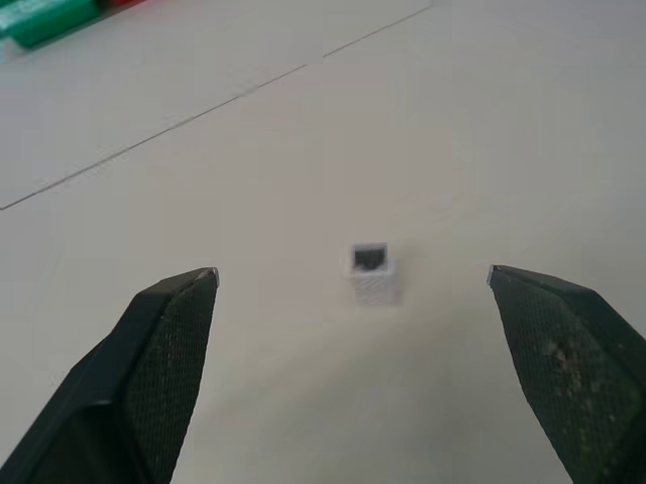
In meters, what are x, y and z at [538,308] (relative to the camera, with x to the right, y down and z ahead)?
(0.043, 0.013, 0.079)

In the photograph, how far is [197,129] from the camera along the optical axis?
29.4 cm

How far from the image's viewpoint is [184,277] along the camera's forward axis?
0.302ft

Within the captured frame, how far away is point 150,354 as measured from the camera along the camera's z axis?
0.063 m

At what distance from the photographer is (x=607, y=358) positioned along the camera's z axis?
2.36 inches

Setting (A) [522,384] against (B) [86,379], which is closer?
(B) [86,379]

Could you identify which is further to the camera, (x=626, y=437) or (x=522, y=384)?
(x=522, y=384)

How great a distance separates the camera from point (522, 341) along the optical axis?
86mm

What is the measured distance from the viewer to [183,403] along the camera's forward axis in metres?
0.075

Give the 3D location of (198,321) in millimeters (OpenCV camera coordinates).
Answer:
(-26, 17, 86)

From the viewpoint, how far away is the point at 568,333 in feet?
0.227

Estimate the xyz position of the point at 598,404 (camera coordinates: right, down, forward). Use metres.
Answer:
(0.043, 0.025, 0.062)

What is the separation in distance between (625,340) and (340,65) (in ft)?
0.919

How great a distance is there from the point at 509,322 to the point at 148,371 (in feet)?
0.254

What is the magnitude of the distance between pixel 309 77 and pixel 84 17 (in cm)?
35.0

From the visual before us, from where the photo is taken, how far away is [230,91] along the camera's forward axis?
0.311 meters

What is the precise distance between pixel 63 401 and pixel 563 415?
0.082m

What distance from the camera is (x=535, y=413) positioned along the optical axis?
0.080m

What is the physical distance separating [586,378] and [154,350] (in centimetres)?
7.0

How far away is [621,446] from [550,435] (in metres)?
0.018
